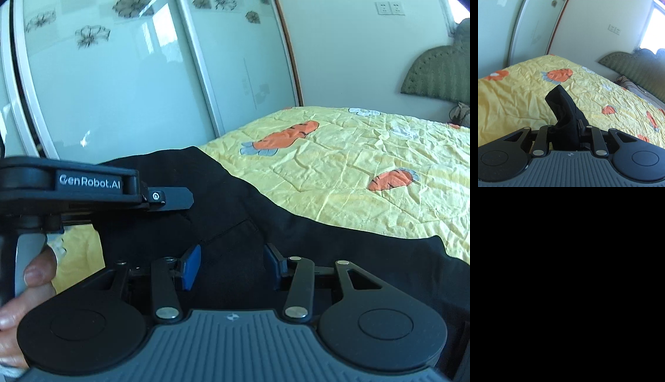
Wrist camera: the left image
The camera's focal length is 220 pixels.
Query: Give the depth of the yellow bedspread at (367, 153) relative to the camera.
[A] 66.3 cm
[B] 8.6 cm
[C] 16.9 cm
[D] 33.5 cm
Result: [D] 33.5 cm
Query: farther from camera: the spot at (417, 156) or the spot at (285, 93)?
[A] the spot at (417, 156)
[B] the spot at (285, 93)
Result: [B] the spot at (285, 93)
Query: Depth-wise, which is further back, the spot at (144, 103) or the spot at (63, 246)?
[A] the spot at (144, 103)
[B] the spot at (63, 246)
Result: [A] the spot at (144, 103)
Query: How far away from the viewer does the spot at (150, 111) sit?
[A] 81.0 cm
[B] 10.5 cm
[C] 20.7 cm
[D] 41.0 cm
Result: [A] 81.0 cm
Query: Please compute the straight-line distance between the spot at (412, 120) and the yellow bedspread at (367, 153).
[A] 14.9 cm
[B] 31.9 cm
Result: [B] 31.9 cm
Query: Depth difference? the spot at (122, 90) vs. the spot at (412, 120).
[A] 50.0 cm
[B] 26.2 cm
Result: [B] 26.2 cm
